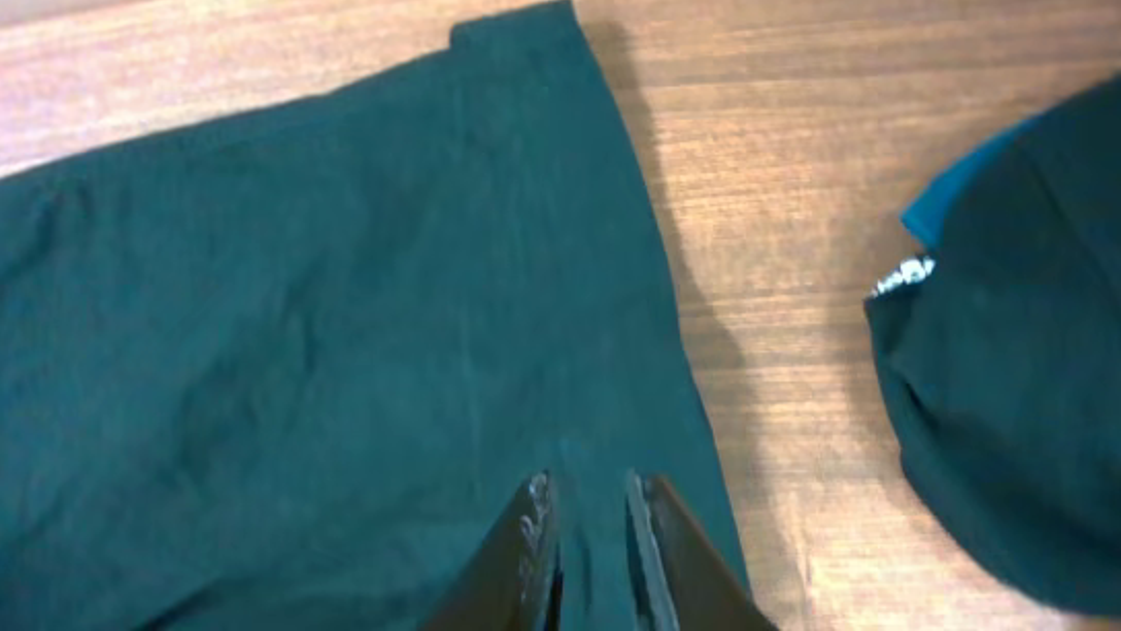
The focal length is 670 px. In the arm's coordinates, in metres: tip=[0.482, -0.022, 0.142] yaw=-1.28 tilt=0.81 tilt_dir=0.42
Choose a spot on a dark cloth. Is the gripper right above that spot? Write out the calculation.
Dark cloth: pixel (318, 318)
Going straight down, the gripper lands at: (665, 512)
Offset right in the image ≈ -0.143 m
Offset up in the image ≈ 0.075 m
Image right, in the arm's axes = (cos(yaw), sin(yaw)) = (cos(-1.28), sin(-1.28)) = (0.287, -0.958)
Image up, in the arm's axes = (-sin(yaw), cos(yaw)) = (0.958, 0.287)
Move = offset right · image right + offset up · image up = -0.143 · (0.287, -0.958) + 0.075 · (0.958, 0.287) = (0.031, 0.159) m
Target = tip + move = (0.482, -0.022) + (0.031, 0.159) = (0.513, 0.137) m
Distance to move = √(0.031² + 0.159²) = 0.162 m
Lined up (within 0.02 m)? 0.162 ≥ 0.02, so no
